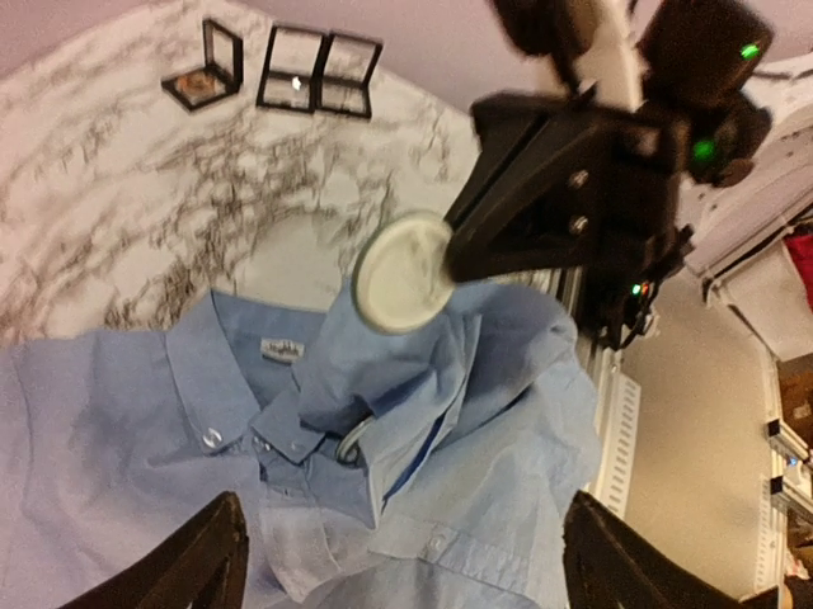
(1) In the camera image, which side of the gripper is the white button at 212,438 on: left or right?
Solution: left
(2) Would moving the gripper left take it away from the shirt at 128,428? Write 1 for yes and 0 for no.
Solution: 0
